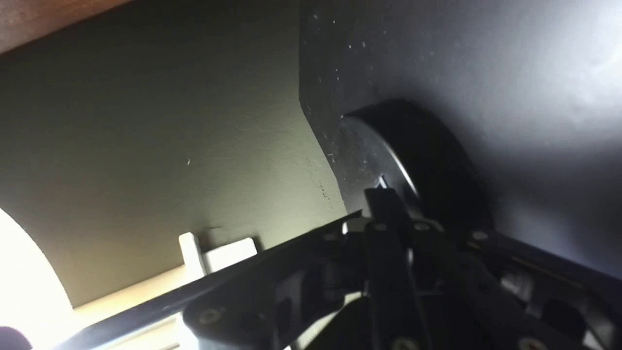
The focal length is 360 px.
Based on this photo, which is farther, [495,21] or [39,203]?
[39,203]

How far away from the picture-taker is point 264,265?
0.342ft

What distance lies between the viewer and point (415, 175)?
15.8 centimetres

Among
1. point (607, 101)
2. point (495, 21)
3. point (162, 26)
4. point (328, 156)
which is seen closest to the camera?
point (607, 101)

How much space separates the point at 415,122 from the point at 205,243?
362 mm

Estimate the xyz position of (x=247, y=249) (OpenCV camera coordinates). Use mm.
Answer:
(-82, 91, 448)

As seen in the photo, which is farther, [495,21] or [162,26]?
[162,26]

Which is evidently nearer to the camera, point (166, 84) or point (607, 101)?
point (607, 101)

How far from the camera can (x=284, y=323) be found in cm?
9.7

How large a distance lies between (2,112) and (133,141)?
0.471 ft

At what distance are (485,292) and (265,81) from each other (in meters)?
0.450

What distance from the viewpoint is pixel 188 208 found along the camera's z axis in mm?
472

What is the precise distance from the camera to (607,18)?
0.088 m

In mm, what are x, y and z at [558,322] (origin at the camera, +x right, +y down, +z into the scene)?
(69, 41, 100)

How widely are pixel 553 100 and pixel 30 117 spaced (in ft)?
1.733

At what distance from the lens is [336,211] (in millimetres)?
491

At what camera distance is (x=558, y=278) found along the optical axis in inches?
3.91

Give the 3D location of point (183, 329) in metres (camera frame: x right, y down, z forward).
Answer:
(-0.029, 0.034, 0.079)

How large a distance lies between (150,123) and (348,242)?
1.395 feet

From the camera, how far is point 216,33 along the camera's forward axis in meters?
0.453

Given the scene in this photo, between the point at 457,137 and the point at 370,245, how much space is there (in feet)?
0.269

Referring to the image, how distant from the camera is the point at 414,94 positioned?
185 mm

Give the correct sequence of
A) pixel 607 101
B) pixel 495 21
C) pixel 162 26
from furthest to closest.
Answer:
pixel 162 26 > pixel 495 21 > pixel 607 101
